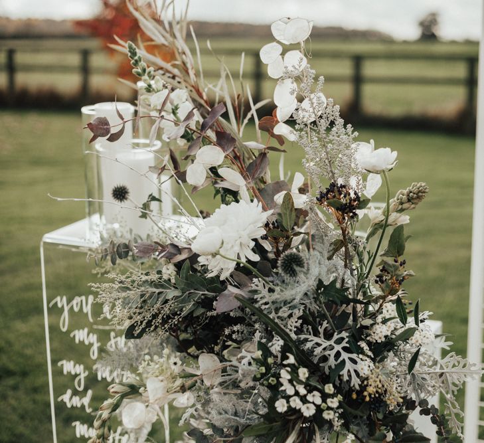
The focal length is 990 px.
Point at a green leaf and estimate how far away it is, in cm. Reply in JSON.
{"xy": [278, 332], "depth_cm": 125.7}
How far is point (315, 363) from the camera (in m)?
1.29
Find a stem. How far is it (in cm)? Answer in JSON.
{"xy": [384, 224], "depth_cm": 133.5}
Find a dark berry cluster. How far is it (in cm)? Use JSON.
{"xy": [342, 197], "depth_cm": 127.0}
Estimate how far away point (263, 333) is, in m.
1.30
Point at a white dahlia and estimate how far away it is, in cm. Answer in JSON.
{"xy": [230, 236], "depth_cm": 125.0}
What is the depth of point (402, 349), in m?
1.32
